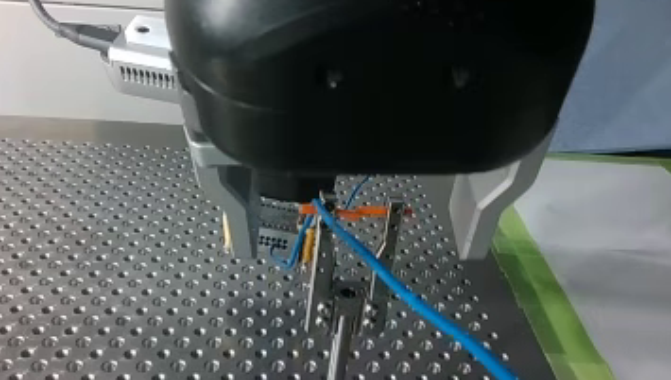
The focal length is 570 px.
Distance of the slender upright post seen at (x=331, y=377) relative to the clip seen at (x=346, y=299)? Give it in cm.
roughly 4.3 cm

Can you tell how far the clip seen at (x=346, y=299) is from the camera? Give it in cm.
roughly 22.3 cm

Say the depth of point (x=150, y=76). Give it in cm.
roughly 26.7 cm

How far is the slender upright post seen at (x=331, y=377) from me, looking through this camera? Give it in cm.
roughly 24.4 cm

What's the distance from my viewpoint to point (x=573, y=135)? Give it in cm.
roughly 76.4 cm

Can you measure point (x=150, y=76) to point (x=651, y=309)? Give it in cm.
roughly 41.2 cm

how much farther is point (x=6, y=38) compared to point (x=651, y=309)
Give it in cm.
roughly 56.5 cm

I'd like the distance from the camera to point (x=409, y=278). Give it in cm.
roughly 44.9 cm

